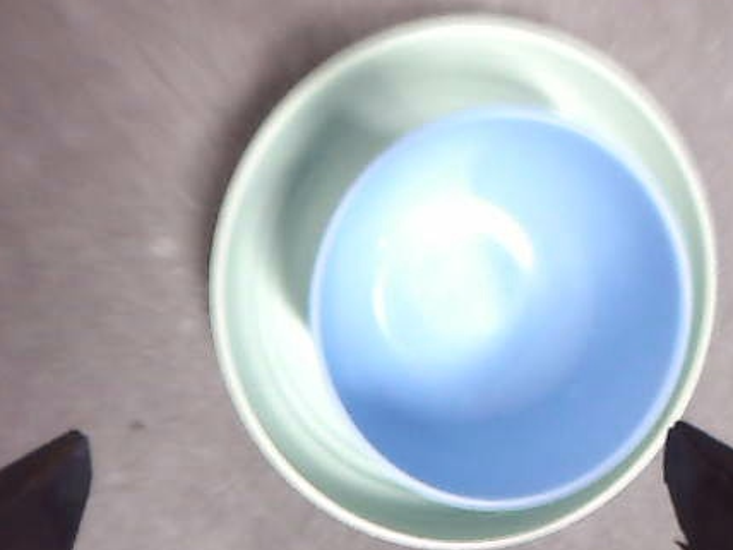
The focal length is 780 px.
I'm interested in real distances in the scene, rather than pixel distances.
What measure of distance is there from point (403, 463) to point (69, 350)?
0.133 metres

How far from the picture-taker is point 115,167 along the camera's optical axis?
29.6cm

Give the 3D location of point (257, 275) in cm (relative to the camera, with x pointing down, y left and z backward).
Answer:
(0.0, 4.1, -29.6)

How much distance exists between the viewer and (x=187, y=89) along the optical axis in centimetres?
29.9

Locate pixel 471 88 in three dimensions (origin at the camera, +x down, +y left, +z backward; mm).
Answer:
(-75, -42, -308)

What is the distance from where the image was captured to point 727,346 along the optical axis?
1.141ft

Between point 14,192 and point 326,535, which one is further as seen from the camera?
point 326,535

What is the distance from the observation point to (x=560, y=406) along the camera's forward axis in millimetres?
299

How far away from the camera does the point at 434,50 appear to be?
0.969 feet

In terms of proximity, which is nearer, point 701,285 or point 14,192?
point 14,192

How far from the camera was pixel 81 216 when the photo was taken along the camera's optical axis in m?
0.295

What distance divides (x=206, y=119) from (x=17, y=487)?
0.710 ft

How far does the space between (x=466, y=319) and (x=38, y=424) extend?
170 millimetres

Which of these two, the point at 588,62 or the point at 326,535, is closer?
the point at 588,62

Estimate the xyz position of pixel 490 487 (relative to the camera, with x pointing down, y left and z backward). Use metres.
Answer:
(0.074, -0.043, -0.271)

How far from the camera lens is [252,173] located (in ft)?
0.931

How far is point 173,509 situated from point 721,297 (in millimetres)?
251

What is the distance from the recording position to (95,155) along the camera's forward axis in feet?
0.967

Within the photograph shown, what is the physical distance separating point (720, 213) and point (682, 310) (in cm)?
8.5

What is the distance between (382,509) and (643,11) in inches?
9.19

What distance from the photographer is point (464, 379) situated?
319 millimetres
